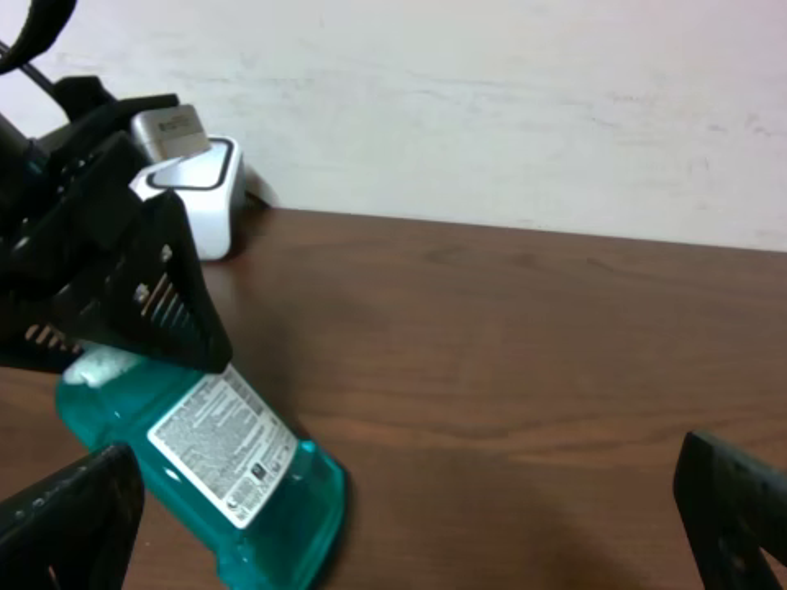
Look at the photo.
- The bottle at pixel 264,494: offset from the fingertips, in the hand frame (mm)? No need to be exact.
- left by 56 millimeters, down by 97 millimeters, forward by 94 millimeters
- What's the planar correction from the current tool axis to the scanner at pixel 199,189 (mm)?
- left by 181 millimeters, down by 42 millimeters
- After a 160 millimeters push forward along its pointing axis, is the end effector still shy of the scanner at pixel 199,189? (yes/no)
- yes
